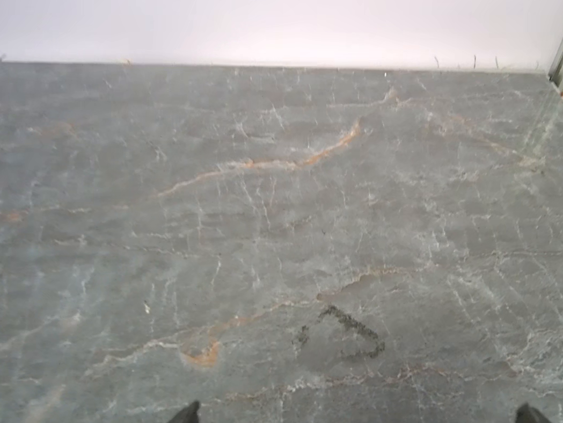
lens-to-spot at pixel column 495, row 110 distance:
32.4 cm
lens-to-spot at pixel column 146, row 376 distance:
20.7 cm
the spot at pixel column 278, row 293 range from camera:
22.7 cm
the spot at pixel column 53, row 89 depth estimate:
41.3 cm
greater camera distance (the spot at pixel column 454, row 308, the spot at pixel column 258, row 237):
The spot at pixel column 258, row 237
